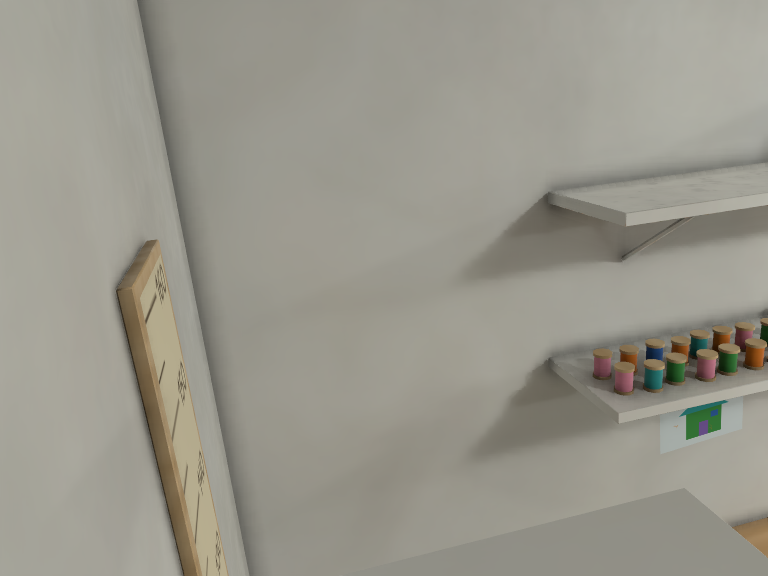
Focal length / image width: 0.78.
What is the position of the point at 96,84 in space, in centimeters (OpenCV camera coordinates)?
(-22.5, -15.9, 47.2)

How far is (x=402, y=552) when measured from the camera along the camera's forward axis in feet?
3.85

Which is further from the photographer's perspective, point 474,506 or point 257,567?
point 474,506

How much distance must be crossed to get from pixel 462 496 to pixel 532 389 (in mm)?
250

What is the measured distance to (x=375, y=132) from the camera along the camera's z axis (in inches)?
36.74

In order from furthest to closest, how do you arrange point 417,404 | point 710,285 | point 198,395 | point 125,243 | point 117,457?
1. point 710,285
2. point 417,404
3. point 198,395
4. point 125,243
5. point 117,457

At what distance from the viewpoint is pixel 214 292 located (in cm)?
94.4

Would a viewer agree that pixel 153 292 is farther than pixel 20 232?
Yes

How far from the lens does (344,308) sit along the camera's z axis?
1.00 metres

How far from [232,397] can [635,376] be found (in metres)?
0.68

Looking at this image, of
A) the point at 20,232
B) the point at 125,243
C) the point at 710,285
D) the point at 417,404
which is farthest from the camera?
the point at 710,285

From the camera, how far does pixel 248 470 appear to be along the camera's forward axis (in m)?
1.04

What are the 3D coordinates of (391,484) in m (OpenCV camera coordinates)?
(0.014, 0.366, 1.124)

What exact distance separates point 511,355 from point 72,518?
0.91 meters

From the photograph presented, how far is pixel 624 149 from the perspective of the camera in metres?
1.04

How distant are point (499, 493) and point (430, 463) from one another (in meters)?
0.17

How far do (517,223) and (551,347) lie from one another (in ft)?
0.83

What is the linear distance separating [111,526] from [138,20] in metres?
0.69

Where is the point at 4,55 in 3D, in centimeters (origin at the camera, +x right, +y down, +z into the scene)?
(-17.7, -10.9, 28.2)

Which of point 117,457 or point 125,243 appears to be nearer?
point 117,457

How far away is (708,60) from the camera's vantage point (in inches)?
40.68

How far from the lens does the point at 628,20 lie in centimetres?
97.9

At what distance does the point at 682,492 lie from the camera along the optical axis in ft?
0.62
